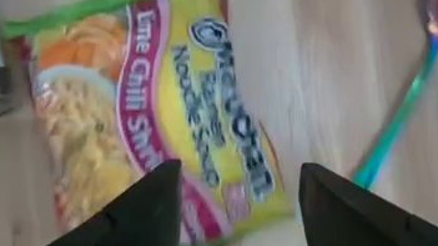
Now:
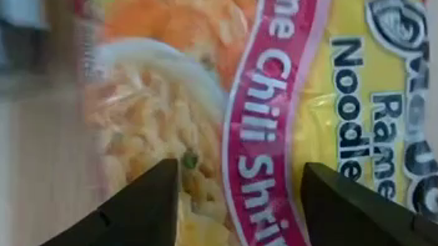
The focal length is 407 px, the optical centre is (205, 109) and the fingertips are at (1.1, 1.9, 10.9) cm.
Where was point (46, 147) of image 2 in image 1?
[14, 148]
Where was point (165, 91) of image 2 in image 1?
[80, 92]
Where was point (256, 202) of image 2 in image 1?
[141, 144]
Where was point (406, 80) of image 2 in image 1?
[216, 63]
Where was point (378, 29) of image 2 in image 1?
[196, 38]
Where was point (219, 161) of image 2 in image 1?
[115, 124]
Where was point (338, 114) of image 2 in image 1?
[180, 87]
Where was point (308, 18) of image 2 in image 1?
[157, 39]
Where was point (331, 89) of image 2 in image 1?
[173, 74]
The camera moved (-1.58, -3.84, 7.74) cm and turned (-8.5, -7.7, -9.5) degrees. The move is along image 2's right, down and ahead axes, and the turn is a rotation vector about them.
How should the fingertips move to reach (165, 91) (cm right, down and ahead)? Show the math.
Match in image 1: (80, 92)
Lens distortion: small
Corrected for the turn = (80, 92) rotated by (8.5, 7.7, 9.5) degrees = (145, 16)
Parallax in y = 16 - 91 = -75 px
Pixels from centre = 16 - 109 = -93 px
Depth = (focal length * move down - pixels from centre * move ahead) / parallax = (407 * (-3.84) - (-93) * 7.74) / (-75) = (-1562.88 - (-719.82)) / (-75) = -843.06 / (-75) = 11.2 cm
Right of the camera = (x - centre x) * depth / focal length = (165 - 205) * 11.2 / 407 = -1.1 cm
Down from the camera = (y - centre y) * depth / focal length = (91 - 109) * 11.2 / 407 = -0.5 cm
From the fingertips = (right, down, depth) - fingertips = (-1.1, -0.5, 11.2) - (1.1, 1.9, 10.9) = (-2.2, -2.4, 0.3) cm
Between the fingers? no
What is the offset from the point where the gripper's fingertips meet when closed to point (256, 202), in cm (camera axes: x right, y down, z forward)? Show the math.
Match in image 1: (141, 144)
Lens distortion: small
Corrected for the turn = (141, 144) rotated by (8.5, 7.7, 9.5) degrees = (196, 77)
Parallax in y = 77 - 202 = -125 px
Pixels from centre = 77 - 109 = -32 px
Depth = (focal length * move down - pixels from centre * move ahead) / parallax = (407 * (-3.84) - (-32) * 7.74) / (-125) = (-1562.88 - (-247.68)) / (-125) = -1315.2 / (-125) = 10.5 cm
Right of the camera = (x - centre x) * depth / focal length = (256 - 205) * 10.5 / 407 = 1.3 cm
Down from the camera = (y - centre y) * depth / focal length = (202 - 109) * 10.5 / 407 = 2.4 cm
From the fingertips = (right, down, depth) - fingertips = (1.3, 2.4, 10.5) - (1.1, 1.9, 10.9) = (0.2, 0.5, -0.4) cm
Between the fingers? yes
